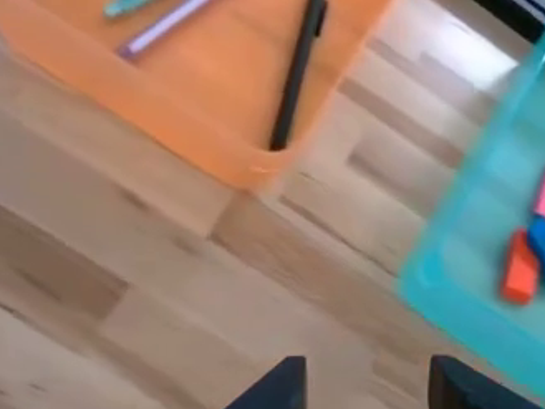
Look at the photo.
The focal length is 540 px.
To have a horizontal scan of the image reach the red-orange eraser at pixel (519,270) only after the black pen at pixel (300,78), should it begin at the left or right edge?
=> Left
Which way would you flick the red-orange eraser at pixel (519,270), right or left from the camera's view, to widen its gap to the black pen at pixel (300,78)?
=> Right
In top-left-origin pixel coordinates, would checking whether the y of the black pen at pixel (300,78) is below the y of the red-orange eraser at pixel (519,270) numerically return true?
=> Yes
